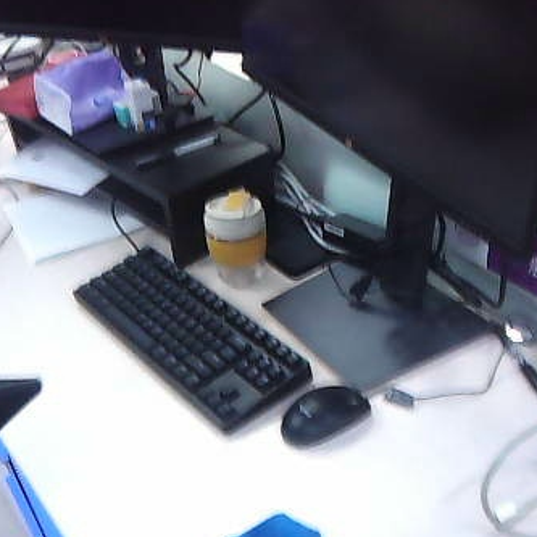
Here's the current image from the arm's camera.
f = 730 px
Before I do anything, I need to know how wide the black mouse at <323, 413> is.
[1] 3 cm [2] 4 cm [3] 2 cm [4] 6 cm
[4]
what depth is the black mouse at <323, 413> at
[1] 38 cm [2] 17 cm [3] 82 cm [4] 181 cm
[3]
Find the depth of the keyboard at <215, 353>.
[1] 23 cm [2] 46 cm [3] 12 cm [4] 90 cm
[4]
Determine the length of the black mouse at <323, 413>.
[1] 18 cm [2] 10 cm
[2]
